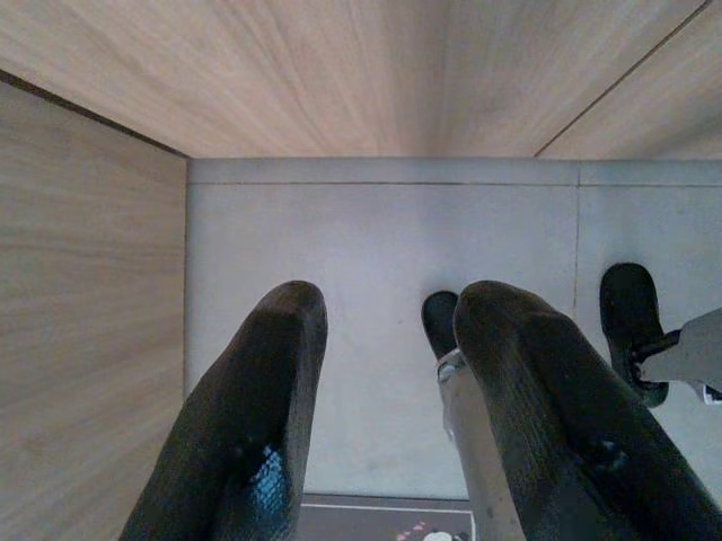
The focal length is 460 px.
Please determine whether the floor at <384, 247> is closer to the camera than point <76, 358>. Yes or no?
no
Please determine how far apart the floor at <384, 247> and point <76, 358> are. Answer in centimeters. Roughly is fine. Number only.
41
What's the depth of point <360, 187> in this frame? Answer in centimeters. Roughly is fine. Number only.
68
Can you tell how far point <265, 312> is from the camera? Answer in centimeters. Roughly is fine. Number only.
8
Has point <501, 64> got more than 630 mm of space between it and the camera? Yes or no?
no
